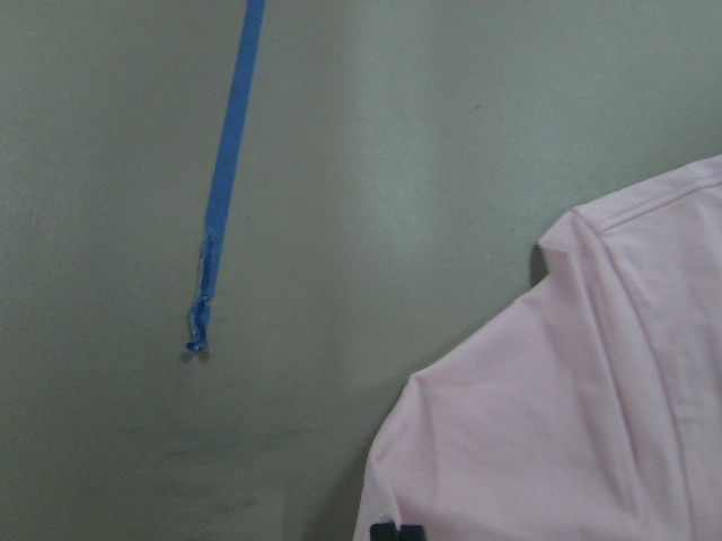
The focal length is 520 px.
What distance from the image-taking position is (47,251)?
0.224m

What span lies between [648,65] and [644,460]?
212mm

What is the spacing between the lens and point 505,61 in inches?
11.16

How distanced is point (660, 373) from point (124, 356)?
0.225 m

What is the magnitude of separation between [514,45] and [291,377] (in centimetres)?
21.5

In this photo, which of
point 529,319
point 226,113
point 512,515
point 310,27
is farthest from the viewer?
point 310,27

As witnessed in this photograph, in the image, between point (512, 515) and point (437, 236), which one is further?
point (437, 236)

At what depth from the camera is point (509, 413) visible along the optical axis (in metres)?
0.215

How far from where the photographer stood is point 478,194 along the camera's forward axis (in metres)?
0.252

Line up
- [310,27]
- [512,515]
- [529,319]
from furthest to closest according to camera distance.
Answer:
[310,27] > [529,319] > [512,515]

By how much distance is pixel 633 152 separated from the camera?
268 mm

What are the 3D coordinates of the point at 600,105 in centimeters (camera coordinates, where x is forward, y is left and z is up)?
(27.8, -12.7, 8.9)

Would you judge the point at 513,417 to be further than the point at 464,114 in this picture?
No

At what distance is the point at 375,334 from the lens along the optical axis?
223 mm

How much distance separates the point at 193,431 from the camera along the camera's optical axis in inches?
7.99

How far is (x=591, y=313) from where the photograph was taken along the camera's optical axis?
234 millimetres

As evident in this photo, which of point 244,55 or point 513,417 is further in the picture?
point 244,55

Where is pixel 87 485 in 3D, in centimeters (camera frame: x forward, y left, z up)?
(19.3, 10.1, -7.8)

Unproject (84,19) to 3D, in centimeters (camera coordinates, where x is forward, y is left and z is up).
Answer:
(27.1, 14.4, 13.2)

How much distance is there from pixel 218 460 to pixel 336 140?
15.4cm

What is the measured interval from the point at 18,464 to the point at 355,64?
233 mm

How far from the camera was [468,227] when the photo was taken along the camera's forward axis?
245 millimetres

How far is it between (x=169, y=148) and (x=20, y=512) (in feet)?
0.527
